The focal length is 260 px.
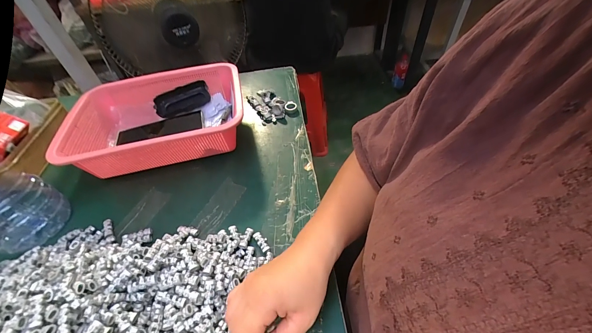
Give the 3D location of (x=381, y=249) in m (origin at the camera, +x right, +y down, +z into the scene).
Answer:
(0.074, 0.073, 0.225)

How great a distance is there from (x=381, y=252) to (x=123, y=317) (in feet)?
0.889

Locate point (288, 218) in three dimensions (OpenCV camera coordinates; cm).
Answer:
(-1.1, 7.5, 37.3)

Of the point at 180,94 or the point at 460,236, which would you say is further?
the point at 180,94

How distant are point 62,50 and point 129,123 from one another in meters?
0.161

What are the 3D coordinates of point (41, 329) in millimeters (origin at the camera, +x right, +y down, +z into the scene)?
(-232, 150, 237)

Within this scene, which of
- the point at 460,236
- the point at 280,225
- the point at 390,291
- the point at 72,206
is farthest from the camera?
the point at 72,206

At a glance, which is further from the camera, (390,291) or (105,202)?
(105,202)

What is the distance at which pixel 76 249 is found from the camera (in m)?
0.332

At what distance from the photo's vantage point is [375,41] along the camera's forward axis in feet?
7.602

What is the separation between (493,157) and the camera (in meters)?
0.173

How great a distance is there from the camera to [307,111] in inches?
50.98

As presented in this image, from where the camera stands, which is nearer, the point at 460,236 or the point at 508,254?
the point at 508,254

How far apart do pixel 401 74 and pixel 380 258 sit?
71.38 inches

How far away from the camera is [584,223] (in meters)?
0.131

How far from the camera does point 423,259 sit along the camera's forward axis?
18.6 centimetres

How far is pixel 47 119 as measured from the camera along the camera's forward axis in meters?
0.505

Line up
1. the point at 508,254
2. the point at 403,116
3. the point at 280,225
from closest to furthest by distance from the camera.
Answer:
1. the point at 508,254
2. the point at 403,116
3. the point at 280,225

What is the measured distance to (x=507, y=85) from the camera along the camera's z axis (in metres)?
0.169

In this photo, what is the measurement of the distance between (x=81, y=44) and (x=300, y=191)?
1.623 meters

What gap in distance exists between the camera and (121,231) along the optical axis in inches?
15.02

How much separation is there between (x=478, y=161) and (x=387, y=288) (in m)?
0.120

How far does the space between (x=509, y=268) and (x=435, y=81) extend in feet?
0.463
